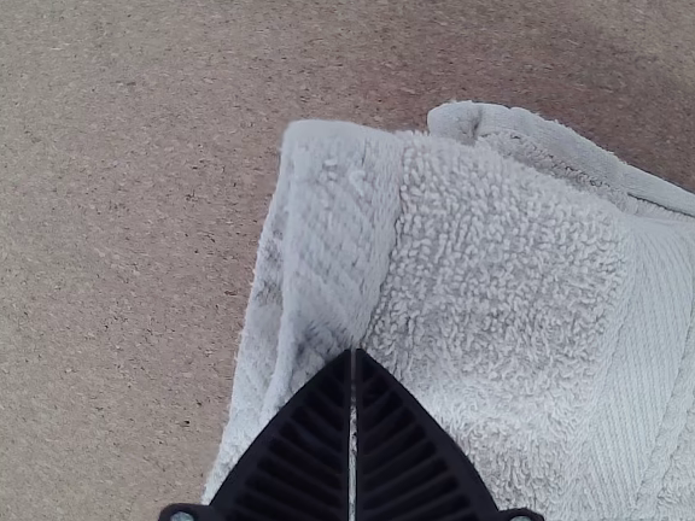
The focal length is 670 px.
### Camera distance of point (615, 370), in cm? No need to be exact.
17 cm

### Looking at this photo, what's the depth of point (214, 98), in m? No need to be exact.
0.18 m

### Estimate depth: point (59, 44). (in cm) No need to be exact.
18 cm

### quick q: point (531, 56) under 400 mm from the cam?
yes

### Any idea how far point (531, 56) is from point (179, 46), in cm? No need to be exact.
10 cm

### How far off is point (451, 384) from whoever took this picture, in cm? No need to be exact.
17 cm

